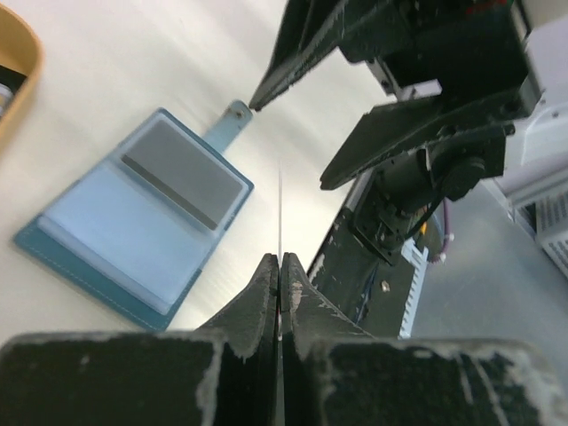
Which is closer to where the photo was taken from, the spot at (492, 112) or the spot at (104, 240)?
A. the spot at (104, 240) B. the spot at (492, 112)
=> B.
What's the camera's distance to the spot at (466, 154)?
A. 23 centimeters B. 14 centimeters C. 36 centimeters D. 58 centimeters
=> C.
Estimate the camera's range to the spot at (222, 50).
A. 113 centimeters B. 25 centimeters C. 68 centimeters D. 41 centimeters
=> D.
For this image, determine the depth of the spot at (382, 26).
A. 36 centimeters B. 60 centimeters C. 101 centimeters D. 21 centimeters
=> D.
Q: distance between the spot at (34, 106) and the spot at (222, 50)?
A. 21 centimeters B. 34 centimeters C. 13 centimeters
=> A.
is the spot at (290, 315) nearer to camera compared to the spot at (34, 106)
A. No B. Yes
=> B.
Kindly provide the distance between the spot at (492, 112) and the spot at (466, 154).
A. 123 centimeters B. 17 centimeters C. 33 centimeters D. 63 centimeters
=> B.
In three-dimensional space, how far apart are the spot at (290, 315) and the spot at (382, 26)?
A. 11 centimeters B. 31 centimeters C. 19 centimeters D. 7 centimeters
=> C.
